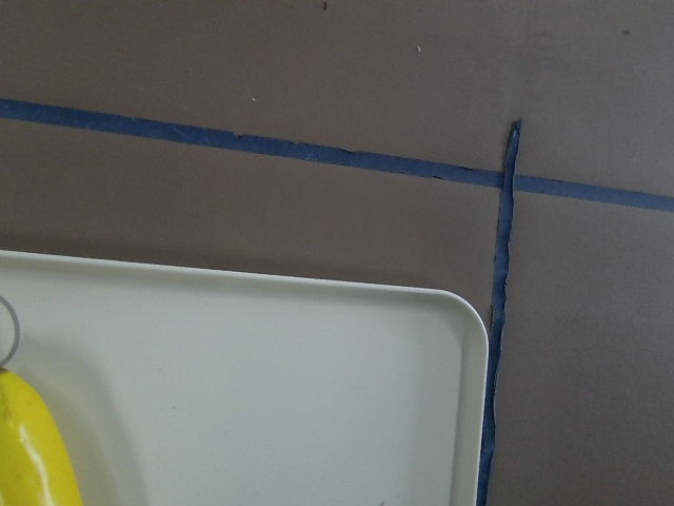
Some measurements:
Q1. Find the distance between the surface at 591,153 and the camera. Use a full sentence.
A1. Measured from the camera, the surface at 591,153 is 31.9 cm away.

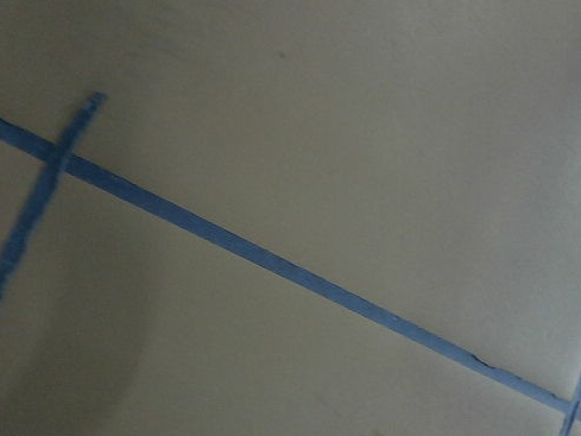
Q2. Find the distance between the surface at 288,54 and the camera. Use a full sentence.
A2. Measured from the camera, the surface at 288,54 is 32.5 cm away.

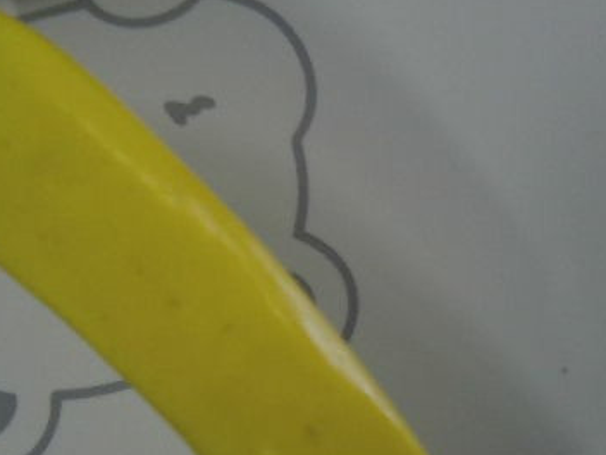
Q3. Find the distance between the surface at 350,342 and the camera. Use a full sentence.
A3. Measured from the camera, the surface at 350,342 is 17.6 cm away.

